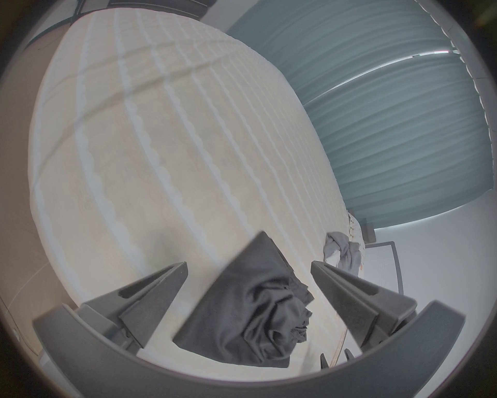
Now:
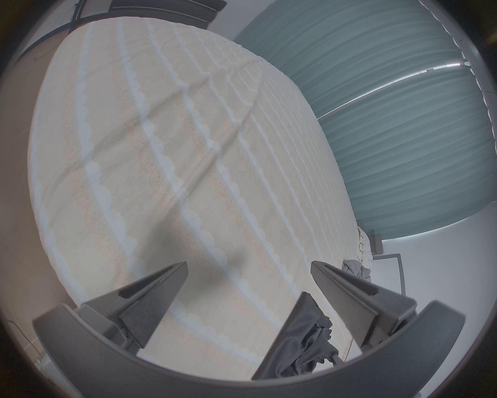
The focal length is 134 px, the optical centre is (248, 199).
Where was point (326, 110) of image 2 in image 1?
[314, 95]
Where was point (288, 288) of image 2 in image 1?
[233, 212]
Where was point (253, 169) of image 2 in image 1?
[201, 93]
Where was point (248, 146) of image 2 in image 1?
[202, 79]
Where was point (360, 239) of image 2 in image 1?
[350, 224]
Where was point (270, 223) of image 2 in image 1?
[212, 134]
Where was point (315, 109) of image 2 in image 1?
[303, 95]
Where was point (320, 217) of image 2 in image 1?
[291, 168]
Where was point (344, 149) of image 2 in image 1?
[333, 134]
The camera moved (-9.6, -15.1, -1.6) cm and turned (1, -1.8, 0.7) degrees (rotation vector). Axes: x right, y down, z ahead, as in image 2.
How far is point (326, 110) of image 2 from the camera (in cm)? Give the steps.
Same point in image 1: (314, 95)
Lens distortion: too large to triangulate
Depth by eye ~ 112.6 cm
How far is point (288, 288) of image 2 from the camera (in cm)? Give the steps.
Same point in image 1: (233, 212)
Lens distortion: too large to triangulate
Depth by eye ~ 23.0 cm
